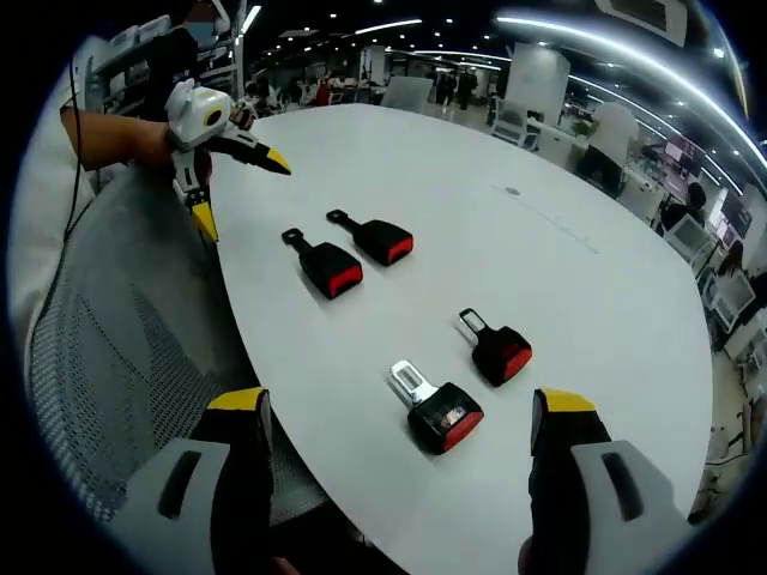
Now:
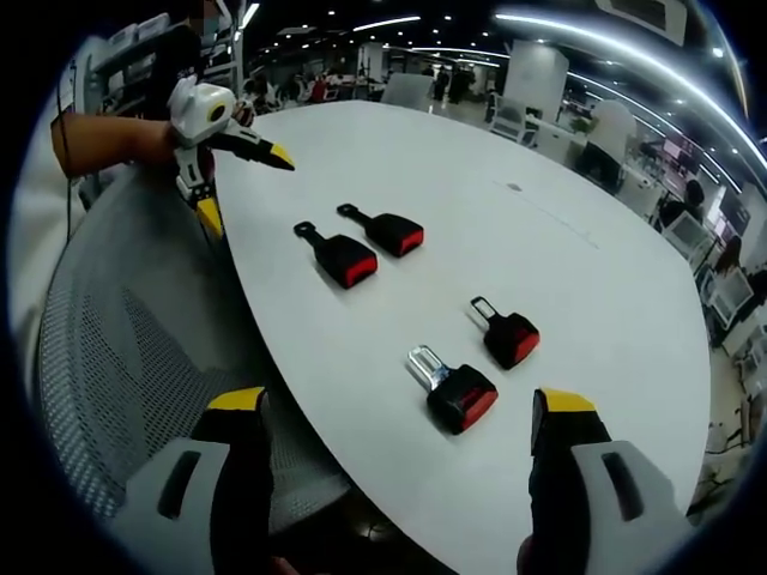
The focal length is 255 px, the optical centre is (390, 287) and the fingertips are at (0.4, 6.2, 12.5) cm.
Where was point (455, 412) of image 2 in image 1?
[436, 432]
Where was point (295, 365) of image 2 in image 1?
[276, 378]
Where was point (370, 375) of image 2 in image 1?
[351, 390]
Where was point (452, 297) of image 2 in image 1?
[440, 309]
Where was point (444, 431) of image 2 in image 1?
[425, 452]
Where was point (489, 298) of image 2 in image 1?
[479, 311]
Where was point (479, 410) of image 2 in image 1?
[463, 430]
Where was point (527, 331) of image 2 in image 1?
[519, 346]
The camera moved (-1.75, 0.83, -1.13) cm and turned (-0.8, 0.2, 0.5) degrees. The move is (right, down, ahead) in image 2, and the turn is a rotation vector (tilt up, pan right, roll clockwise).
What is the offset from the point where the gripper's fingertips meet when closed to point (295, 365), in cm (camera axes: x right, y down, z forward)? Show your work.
Same point in image 1: (276, 378)
Lens distortion: too large to triangulate
Estimated depth ≈ 23.0 cm
Right of the camera ≈ -9.4 cm
Down from the camera ≈ 7.7 cm
Offset = (right, down, depth) - fingertips = (-9.4, 7.7, 23.0) - (0.4, 6.2, 12.5) = (-9.8, 1.5, 10.5) cm
If I closed now, would that point be between the fingertips? no
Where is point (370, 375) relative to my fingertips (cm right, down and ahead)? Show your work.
Same point in image 1: (351, 390)
Lens distortion: too large to triangulate
Estimated depth ≈ 23.2 cm
Right of the camera ≈ -1.9 cm
Down from the camera ≈ 8.4 cm
Offset = (right, down, depth) - fingertips = (-1.9, 8.4, 23.2) - (0.4, 6.2, 12.5) = (-2.3, 2.2, 10.7) cm
If I closed now, would that point be between the fingertips? no
